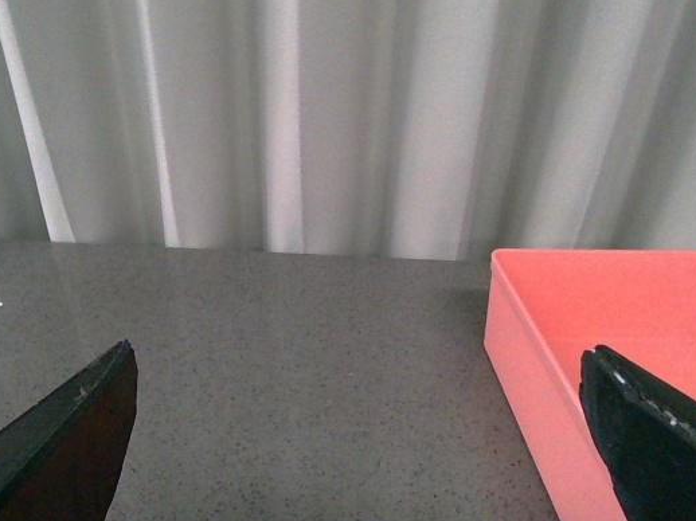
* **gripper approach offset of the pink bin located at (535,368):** 22.4 cm
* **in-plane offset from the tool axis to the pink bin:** right 16.5 cm, then down 21.7 cm
